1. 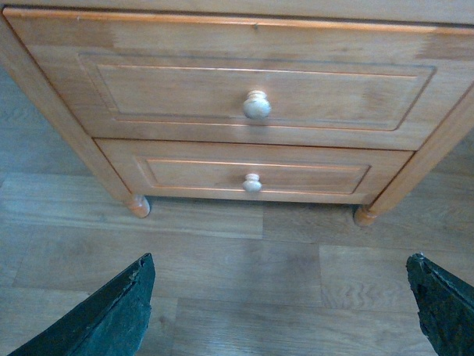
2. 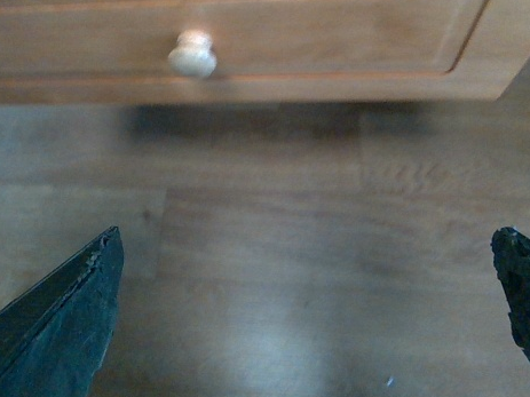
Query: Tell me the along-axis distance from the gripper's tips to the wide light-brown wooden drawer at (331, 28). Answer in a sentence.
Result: Along the tool axis, the wide light-brown wooden drawer at (331, 28) sits beyond the tool tip by 15.6 cm.
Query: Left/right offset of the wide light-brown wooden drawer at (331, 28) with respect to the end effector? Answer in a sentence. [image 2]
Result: For the fingers to line up with the wide light-brown wooden drawer at (331, 28), the hand should shift 2.7 cm right.
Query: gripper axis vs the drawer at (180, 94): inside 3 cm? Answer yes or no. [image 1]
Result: no
